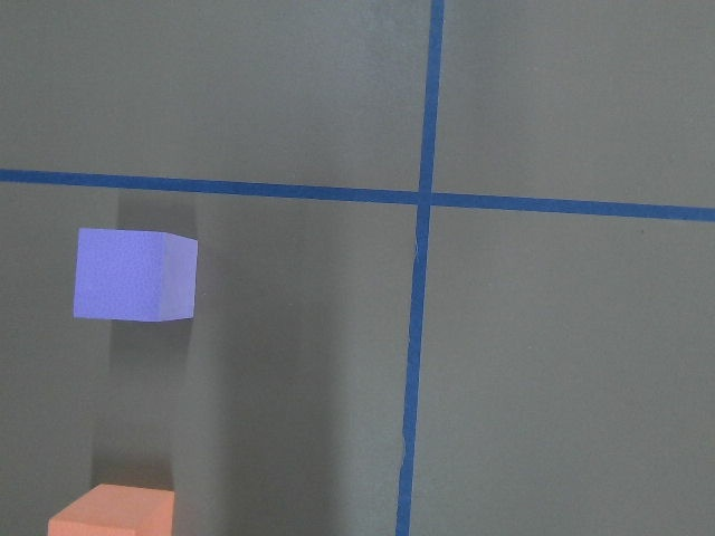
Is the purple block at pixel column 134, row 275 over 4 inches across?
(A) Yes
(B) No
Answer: (B) No
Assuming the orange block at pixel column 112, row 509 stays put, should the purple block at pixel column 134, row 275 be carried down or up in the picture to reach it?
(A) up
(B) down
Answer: (B) down
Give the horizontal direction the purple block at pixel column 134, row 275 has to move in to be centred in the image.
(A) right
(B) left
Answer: (A) right
